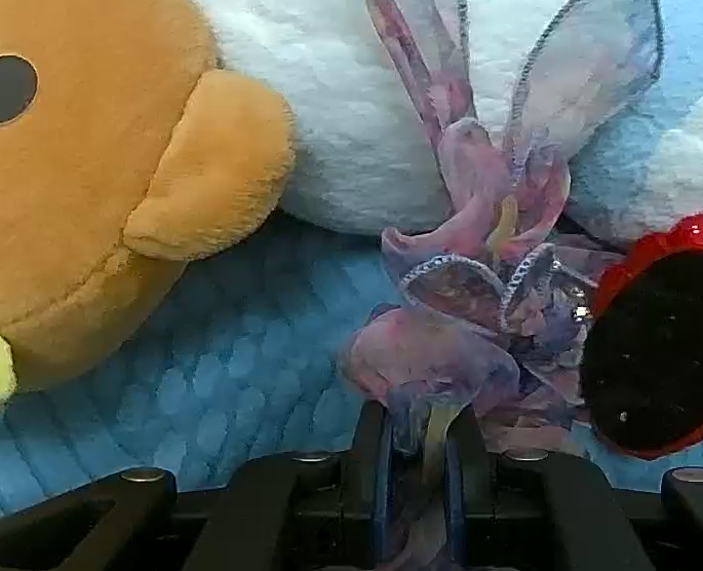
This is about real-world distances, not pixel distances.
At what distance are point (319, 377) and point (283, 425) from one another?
0.019 meters

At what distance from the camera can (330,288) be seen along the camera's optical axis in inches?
9.49

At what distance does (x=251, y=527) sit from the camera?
0.083 meters

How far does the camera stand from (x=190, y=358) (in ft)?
0.706

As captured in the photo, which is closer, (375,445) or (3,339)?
(375,445)

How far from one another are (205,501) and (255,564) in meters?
0.022

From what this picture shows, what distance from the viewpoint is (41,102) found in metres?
0.137

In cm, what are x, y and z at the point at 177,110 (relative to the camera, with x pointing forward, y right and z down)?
(15.0, -3.6, -3.5)

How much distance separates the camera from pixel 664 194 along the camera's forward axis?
0.763 feet

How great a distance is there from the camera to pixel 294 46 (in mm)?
168

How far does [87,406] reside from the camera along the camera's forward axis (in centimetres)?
19.8

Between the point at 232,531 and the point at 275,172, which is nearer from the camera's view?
the point at 232,531

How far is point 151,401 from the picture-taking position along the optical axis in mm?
205

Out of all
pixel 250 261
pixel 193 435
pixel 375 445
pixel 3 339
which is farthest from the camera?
pixel 250 261

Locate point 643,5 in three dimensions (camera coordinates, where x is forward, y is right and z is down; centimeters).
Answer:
(15.2, 6.3, -6.1)

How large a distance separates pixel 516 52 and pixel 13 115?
0.368 feet

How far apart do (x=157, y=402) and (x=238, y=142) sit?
0.295ft
